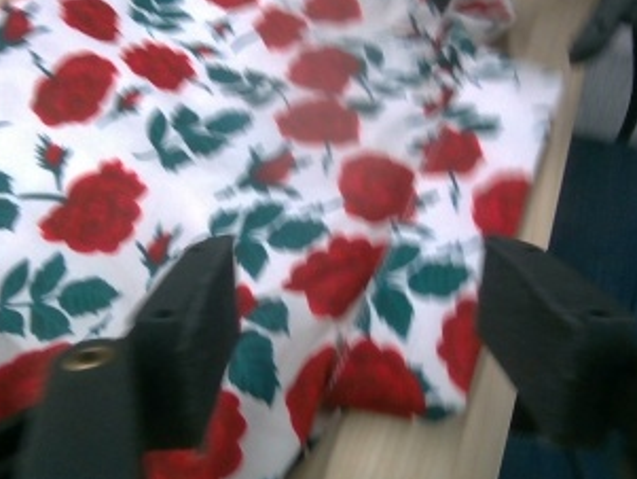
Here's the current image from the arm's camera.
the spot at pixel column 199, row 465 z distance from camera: 11 centimeters.
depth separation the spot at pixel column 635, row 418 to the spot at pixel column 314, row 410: 7 centimeters.
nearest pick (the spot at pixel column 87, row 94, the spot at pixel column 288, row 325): The spot at pixel column 288, row 325.
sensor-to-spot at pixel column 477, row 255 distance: 15 centimeters.
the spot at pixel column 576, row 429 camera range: 7 centimeters.
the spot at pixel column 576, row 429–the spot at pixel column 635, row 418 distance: 1 centimeter.
